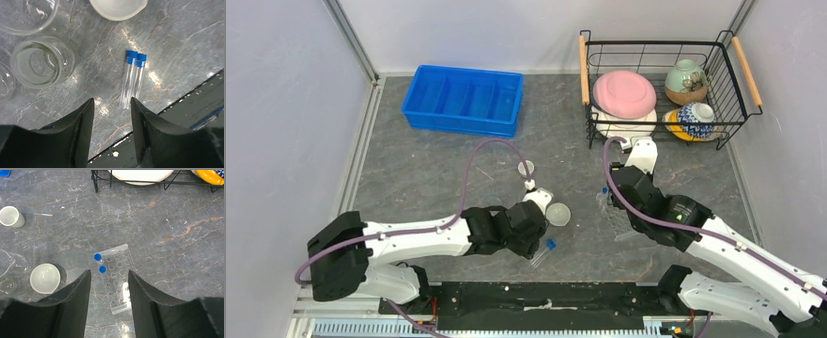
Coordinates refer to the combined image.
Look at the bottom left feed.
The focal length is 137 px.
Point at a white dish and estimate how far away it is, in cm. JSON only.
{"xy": [45, 278], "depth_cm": 30.4}
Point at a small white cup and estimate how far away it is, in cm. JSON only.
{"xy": [12, 216], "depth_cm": 31.5}
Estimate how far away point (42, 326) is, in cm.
5.0
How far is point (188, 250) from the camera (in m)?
0.335
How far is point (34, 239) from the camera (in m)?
0.332
